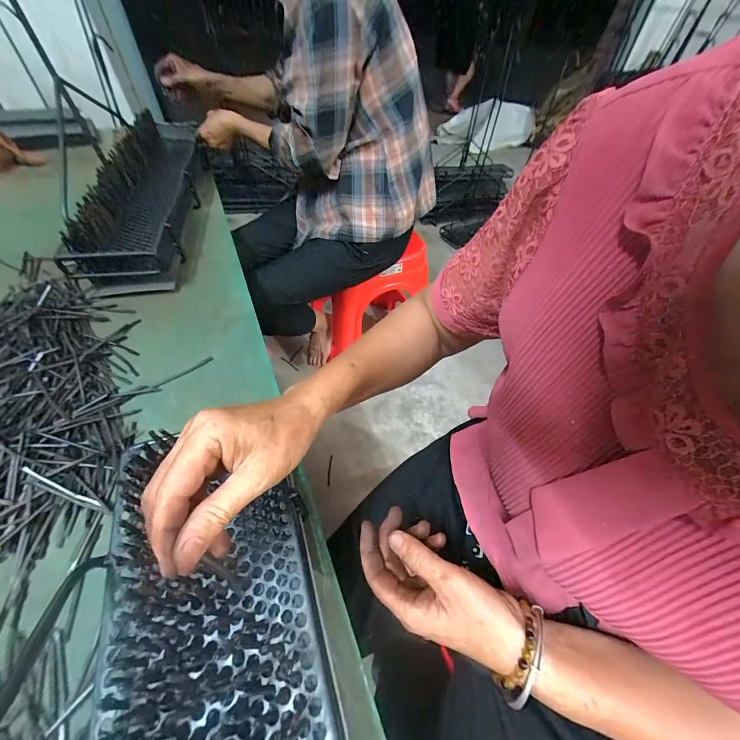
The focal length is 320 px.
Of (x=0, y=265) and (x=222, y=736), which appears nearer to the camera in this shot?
(x=222, y=736)

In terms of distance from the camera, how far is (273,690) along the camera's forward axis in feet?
0.69

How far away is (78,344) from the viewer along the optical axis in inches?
18.36

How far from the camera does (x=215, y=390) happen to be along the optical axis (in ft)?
1.51

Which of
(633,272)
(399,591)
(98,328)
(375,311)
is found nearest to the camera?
(633,272)

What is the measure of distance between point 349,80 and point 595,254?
0.63 meters

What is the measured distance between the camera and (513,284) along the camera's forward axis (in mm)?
234

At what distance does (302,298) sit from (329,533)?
0.67m

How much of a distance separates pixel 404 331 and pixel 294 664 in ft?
0.94

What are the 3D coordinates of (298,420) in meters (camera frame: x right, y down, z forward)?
(-0.051, 0.036, 0.227)

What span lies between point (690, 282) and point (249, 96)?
1.11 m

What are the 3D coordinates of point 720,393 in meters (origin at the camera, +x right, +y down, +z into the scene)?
(0.182, 0.012, 0.165)

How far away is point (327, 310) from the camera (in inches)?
40.06

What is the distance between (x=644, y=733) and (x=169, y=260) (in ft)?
2.53

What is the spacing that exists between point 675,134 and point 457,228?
6.695ft

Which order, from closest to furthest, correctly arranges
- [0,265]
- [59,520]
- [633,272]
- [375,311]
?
[633,272] < [59,520] < [0,265] < [375,311]

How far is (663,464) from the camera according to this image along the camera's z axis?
17.8cm

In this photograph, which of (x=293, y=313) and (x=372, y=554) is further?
(x=293, y=313)

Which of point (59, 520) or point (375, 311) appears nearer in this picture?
point (59, 520)

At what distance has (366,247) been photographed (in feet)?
2.46

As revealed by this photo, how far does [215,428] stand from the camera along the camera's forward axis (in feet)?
0.62

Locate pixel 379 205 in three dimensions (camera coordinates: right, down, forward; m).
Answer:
(0.021, -0.371, 0.718)

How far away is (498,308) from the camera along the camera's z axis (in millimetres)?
271
